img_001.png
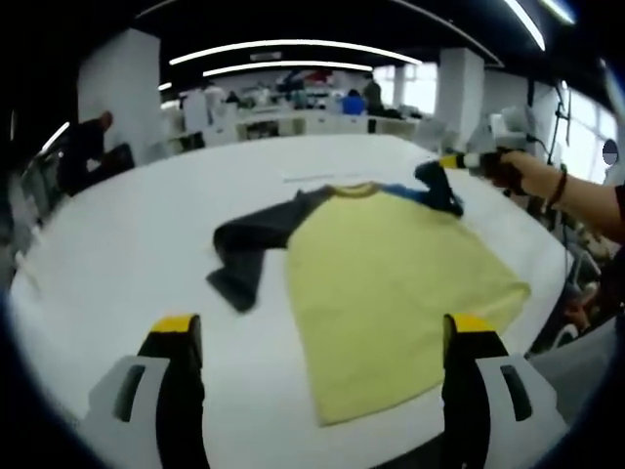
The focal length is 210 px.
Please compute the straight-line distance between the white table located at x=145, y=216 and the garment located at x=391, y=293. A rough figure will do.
About 575 millimeters
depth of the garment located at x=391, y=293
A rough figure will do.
About 243 millimeters
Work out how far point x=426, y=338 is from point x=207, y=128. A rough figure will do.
About 2464 millimeters
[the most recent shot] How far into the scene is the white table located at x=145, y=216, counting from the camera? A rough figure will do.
About 398 millimeters
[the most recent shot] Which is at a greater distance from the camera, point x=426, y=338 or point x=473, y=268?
Point x=473, y=268
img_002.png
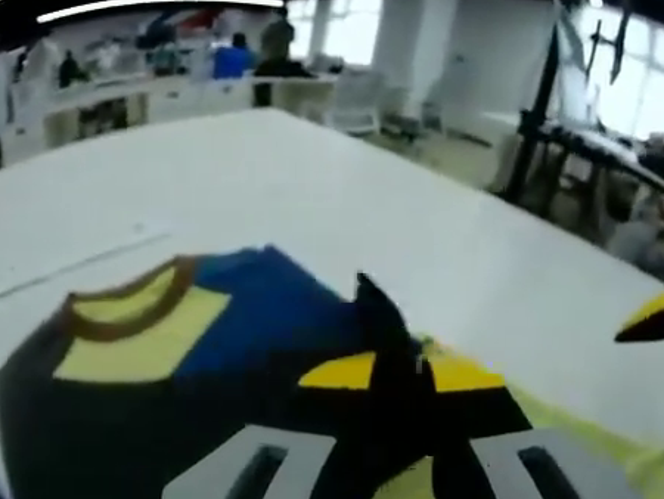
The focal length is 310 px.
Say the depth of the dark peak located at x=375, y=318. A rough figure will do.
About 145 millimeters
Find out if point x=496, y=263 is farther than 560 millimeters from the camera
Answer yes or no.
No
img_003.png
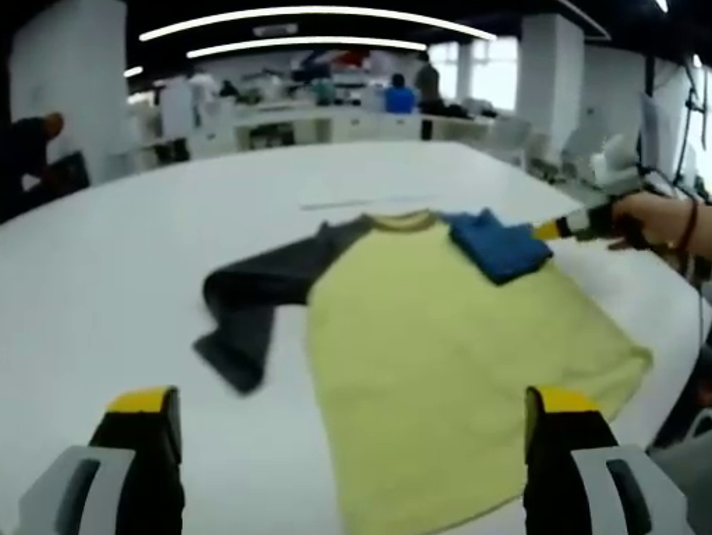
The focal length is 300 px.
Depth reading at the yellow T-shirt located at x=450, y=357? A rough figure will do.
About 254 millimeters
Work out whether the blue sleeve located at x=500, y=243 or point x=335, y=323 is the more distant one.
The blue sleeve located at x=500, y=243
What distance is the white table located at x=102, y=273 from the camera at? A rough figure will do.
About 353 millimeters
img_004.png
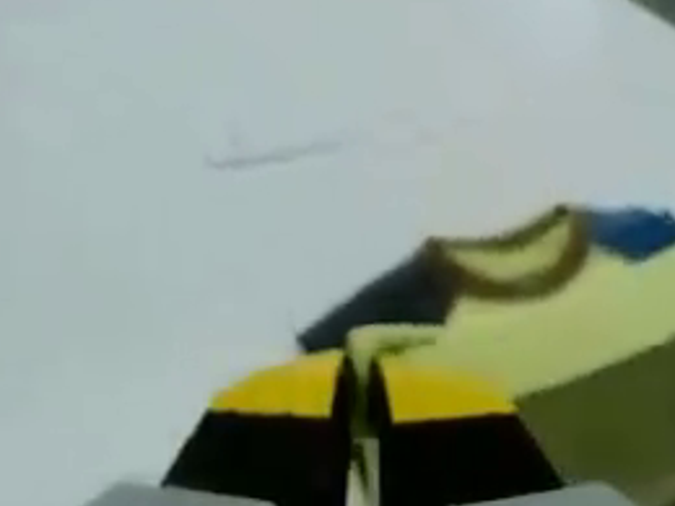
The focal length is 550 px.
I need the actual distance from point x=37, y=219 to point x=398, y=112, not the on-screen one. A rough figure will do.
About 341 millimeters
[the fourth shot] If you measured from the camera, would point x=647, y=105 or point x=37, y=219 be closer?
Point x=37, y=219
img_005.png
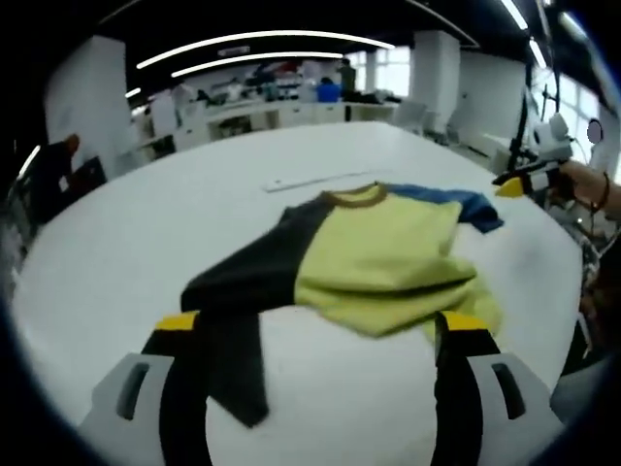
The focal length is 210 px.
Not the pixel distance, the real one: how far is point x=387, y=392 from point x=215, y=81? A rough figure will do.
About 6376 millimeters
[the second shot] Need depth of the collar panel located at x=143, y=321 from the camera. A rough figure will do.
About 204 millimeters
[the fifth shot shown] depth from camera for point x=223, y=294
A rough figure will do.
About 182 millimeters
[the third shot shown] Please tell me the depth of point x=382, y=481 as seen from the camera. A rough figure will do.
About 163 millimeters
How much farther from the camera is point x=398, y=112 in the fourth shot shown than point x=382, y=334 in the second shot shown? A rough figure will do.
378 millimeters
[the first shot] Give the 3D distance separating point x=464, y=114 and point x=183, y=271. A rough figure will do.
About 4536 millimeters
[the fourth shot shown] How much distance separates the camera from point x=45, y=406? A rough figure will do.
About 290 millimeters
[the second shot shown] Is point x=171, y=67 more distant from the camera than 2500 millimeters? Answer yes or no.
Yes
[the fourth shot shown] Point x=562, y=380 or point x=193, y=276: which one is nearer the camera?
Point x=562, y=380
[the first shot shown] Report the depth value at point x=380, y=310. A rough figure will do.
About 224 millimeters
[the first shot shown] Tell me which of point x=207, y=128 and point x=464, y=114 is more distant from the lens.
Point x=464, y=114
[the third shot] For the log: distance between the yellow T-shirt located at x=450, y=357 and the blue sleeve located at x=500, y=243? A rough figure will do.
About 221 millimeters
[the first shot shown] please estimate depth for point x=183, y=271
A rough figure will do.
About 266 millimeters
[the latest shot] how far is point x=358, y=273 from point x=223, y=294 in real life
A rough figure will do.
About 149 millimeters
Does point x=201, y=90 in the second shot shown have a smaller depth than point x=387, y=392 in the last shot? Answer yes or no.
No
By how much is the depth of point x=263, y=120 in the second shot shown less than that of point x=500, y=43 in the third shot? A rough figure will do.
2833 millimeters
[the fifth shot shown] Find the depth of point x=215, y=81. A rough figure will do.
About 4061 millimeters
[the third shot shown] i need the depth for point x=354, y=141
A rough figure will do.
About 2308 millimeters
